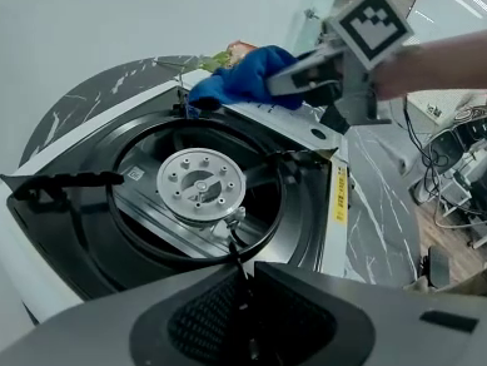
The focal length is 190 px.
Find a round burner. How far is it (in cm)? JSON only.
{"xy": [199, 184], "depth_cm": 14.0}
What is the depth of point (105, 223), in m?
0.11
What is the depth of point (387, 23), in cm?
12.8
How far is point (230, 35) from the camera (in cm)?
113.6
